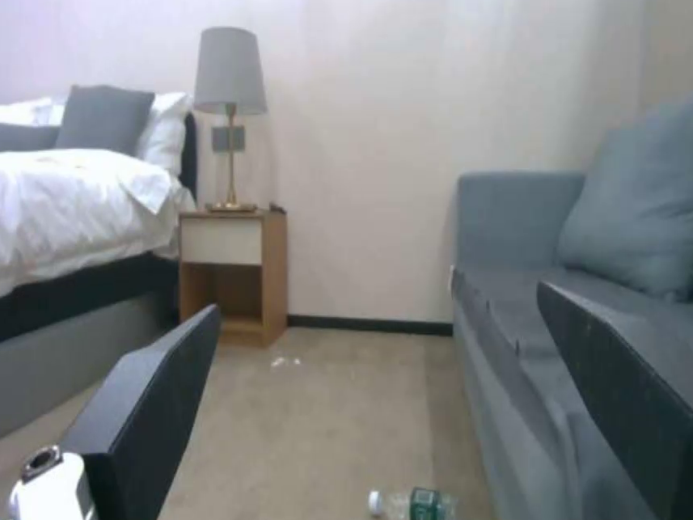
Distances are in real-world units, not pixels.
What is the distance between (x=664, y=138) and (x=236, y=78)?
1494 millimetres

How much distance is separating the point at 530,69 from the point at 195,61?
160.8cm

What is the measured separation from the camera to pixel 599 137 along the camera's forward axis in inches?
68.88

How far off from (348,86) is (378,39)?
0.210 metres

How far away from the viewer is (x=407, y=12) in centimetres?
181.9

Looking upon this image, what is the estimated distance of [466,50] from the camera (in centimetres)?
180.0

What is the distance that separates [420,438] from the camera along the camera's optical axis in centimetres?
107.2

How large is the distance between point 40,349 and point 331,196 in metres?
1.227

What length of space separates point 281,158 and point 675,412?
198.5 cm

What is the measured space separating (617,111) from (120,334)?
2.179 metres

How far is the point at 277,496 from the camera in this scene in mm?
853

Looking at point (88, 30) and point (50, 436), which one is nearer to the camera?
point (50, 436)

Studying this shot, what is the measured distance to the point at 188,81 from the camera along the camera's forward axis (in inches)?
79.40

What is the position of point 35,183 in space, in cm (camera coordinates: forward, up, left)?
(110.6, 15.9, 87.0)

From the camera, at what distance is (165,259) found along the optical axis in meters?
1.782

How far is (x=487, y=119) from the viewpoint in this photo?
1813 mm

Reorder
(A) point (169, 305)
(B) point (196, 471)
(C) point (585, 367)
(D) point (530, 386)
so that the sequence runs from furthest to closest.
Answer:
(A) point (169, 305)
(B) point (196, 471)
(D) point (530, 386)
(C) point (585, 367)

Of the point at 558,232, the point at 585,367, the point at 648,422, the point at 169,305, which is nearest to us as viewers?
the point at 648,422

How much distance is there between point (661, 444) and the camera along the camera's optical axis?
7.7 centimetres

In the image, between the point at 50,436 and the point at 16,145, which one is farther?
the point at 16,145

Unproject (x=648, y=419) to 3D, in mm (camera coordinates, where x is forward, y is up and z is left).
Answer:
(79, -24, -61)

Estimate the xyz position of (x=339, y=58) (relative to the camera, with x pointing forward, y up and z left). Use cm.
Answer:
(188.9, 71.8, 3.4)

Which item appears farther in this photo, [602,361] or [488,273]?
[488,273]
